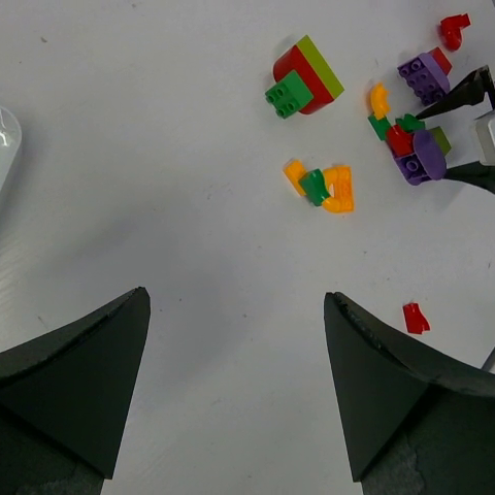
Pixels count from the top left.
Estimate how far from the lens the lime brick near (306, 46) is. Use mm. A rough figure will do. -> 375 mm.
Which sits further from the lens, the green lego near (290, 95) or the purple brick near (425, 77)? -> Looks like the purple brick.
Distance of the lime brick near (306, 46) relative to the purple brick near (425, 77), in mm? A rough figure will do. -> That's roughly 180 mm.
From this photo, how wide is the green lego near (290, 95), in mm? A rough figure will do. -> Around 34 mm across.
